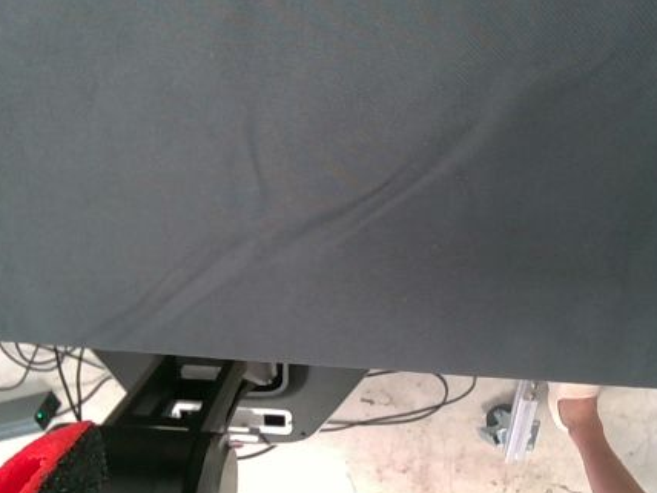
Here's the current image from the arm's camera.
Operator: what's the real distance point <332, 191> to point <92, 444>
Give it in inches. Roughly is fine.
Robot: 6 inches
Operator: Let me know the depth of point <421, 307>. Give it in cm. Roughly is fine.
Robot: 24 centimeters
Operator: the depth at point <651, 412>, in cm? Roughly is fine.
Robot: 138 centimeters
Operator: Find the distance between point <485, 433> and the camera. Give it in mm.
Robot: 1414 millimeters
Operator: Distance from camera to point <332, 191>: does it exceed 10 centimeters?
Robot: Yes
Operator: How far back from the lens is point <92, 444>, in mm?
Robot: 93 millimeters
